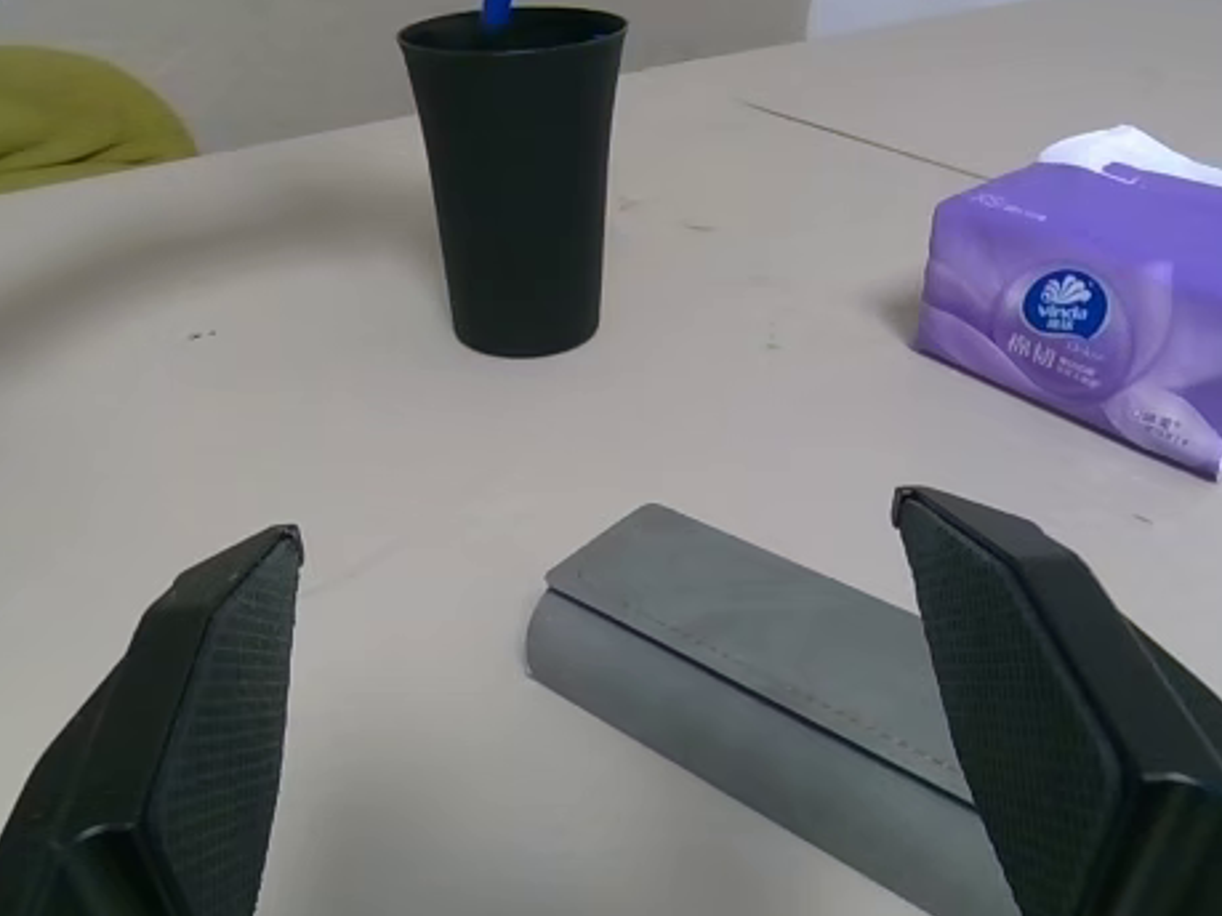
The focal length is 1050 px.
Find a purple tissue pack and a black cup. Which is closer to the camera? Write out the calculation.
Purple tissue pack: pixel (1183, 304), depth ≈ 31.0 cm
Black cup: pixel (515, 105), depth ≈ 35.5 cm
Compare the depths: 31.0 < 35.5
Answer: purple tissue pack
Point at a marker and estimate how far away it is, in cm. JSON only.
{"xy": [496, 11], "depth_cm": 38.3}
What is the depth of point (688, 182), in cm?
58.1
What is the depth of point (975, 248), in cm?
36.3
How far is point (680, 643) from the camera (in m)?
0.241
